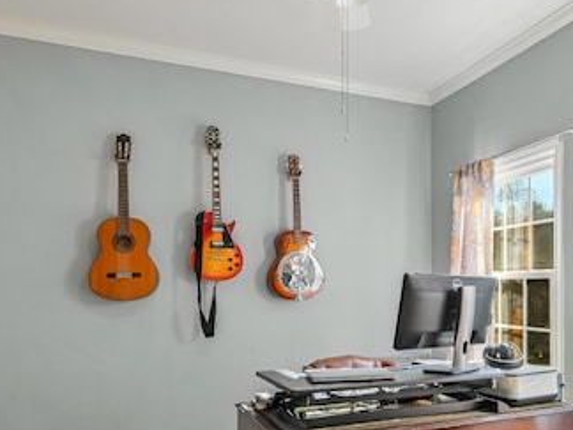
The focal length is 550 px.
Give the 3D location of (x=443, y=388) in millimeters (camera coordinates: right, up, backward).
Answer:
(642, -710, -2110)

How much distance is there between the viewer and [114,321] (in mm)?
3512

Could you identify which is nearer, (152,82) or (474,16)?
(474,16)

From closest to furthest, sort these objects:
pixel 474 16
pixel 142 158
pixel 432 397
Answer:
1. pixel 432 397
2. pixel 474 16
3. pixel 142 158

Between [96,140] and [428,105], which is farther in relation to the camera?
[428,105]

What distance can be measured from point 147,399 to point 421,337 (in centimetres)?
203

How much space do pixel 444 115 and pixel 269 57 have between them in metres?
1.36

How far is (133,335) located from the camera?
3530 millimetres

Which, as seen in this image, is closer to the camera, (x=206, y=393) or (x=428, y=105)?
(x=206, y=393)

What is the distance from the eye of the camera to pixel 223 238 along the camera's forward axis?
362cm

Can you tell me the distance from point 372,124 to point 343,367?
7.60 ft

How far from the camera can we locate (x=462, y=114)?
12.6 ft

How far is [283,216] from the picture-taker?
152 inches

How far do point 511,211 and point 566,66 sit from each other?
0.96 m

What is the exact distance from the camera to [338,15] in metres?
3.14

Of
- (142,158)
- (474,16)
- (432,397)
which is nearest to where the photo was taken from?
(432,397)

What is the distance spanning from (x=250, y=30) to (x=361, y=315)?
6.66 ft

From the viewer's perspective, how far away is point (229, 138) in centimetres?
383

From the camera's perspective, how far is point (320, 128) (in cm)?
404

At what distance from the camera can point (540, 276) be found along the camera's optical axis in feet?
9.88

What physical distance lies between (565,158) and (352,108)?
1.73 meters

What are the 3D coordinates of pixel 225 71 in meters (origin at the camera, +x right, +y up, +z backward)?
(-0.37, 0.93, -3.87)

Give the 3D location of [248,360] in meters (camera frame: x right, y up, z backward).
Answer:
(-0.24, -0.99, -3.69)
